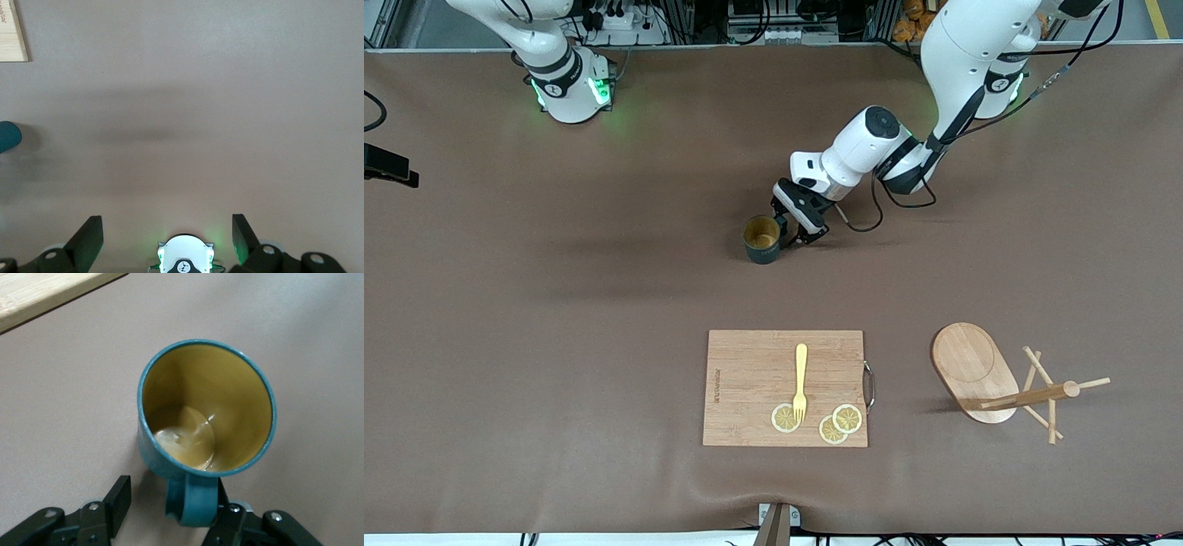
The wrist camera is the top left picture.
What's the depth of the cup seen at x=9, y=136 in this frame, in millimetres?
~575 millimetres.
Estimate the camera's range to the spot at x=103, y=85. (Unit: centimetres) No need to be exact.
~56 centimetres.
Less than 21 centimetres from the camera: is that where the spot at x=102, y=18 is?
No.
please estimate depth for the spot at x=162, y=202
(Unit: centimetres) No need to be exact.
~68 centimetres.
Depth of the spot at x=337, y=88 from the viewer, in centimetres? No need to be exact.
~54 centimetres.
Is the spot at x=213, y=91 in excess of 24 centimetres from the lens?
Yes.
